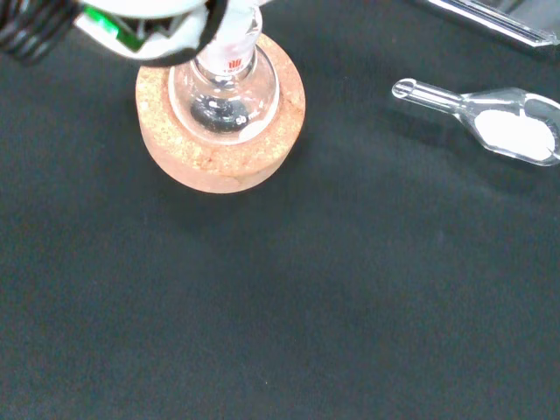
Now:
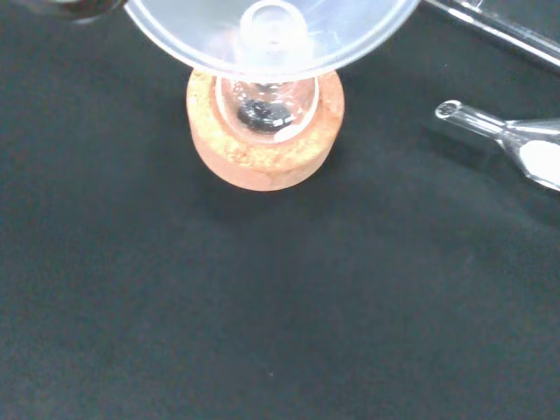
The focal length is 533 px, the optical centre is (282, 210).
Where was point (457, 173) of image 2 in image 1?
[418, 151]
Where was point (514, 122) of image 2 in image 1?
[468, 96]
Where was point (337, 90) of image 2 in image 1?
[296, 80]
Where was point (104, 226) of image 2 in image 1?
[62, 253]
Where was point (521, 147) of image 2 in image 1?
[475, 118]
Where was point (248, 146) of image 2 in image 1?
[212, 150]
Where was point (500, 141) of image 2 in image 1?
[457, 115]
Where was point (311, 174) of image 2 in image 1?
[277, 168]
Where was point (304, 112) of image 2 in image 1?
[266, 107]
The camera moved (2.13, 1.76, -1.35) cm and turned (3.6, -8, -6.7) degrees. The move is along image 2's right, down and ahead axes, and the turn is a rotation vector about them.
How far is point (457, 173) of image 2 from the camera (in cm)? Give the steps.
Same point in image 1: (418, 151)
Lens distortion: small
With the camera's turn undone = (418, 151) rotated by (-3.6, 8, 6.7) degrees = (504, 204)
Parallax in x = 504 - 457 = 47 px
Pixels from centre = 504 - 282 = 222 px
Depth = (focal length × move right - pixels from centre × move ahead) / parallax = (533 × 2.13 - 222 × (-1.35)) / 47 = (1135.29 - (-299.7)) / 47 = 1434.99 / 47 = 30.5 cm
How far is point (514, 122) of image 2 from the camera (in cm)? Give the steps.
Same point in image 1: (468, 96)
Lens distortion: small
With the camera's turn undone = (468, 96) rotated by (-3.6, 8, 6.7) degrees = (565, 153)
Parallax in x = 565 - 514 = 51 px
Pixels from centre = 565 - 282 = 283 px
Depth = (focal length × move right - pixels from centre × move ahead) / parallax = (533 × 2.13 - 283 × (-1.35)) / 51 = (1135.29 - (-382.05)) / 51 = 1517.34 / 51 = 29.8 cm
